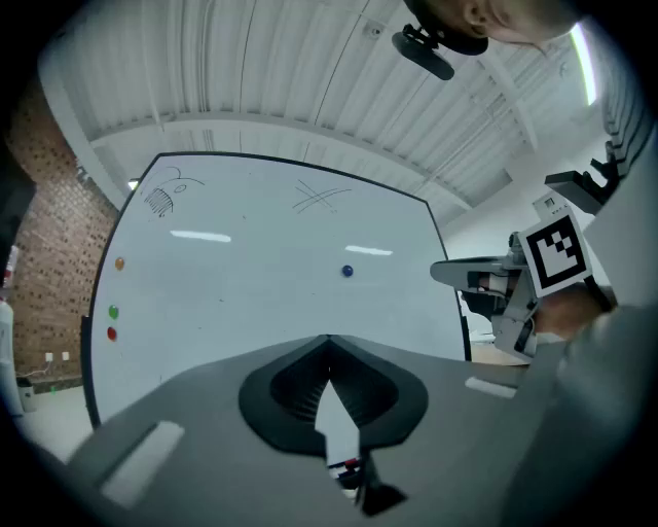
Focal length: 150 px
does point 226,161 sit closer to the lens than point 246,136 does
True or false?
True
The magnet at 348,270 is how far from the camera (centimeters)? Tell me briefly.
Roughly 38.9cm from the viewpoint.
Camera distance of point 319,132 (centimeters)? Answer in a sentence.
Point 319,132 sits about 129.5cm away.
